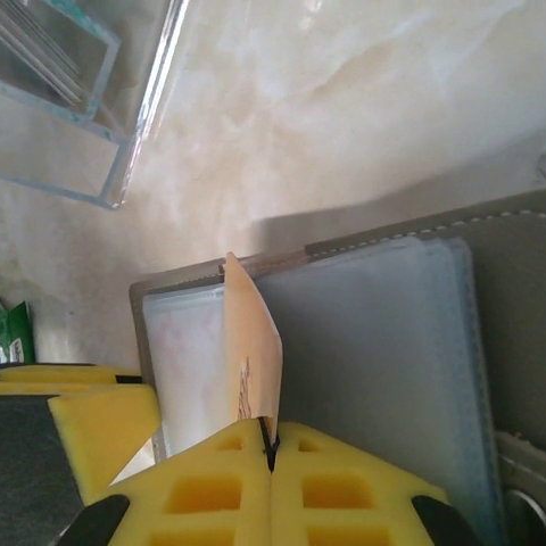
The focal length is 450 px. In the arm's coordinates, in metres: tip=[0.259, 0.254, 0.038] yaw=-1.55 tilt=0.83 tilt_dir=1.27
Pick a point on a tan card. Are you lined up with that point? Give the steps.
Tan card: pixel (254, 353)
Where the gripper would land if lowered straight down: (310, 426)
Gap right in the picture ≈ -0.013 m
Gap up in the picture ≈ 0.015 m
Picture right, in the arm's axes = (cos(yaw), sin(yaw)) = (cos(-1.55), sin(-1.55)) = (0.021, -1.000)
Picture up, in the arm's axes = (-sin(yaw), cos(yaw)) = (1.000, 0.021)
Move = gap right × picture right + gap up × picture up = -0.013 × (0.021, -1.000) + 0.015 × (1.000, 0.021) = (0.015, 0.013) m
New position = tip + move = (0.259, 0.254) + (0.015, 0.013) = (0.274, 0.267) m
Length of the move = √(0.015² + 0.013²) = 0.01985 m
Lined up (within 0.02 m)? 0.01985 < 0.02, so yes
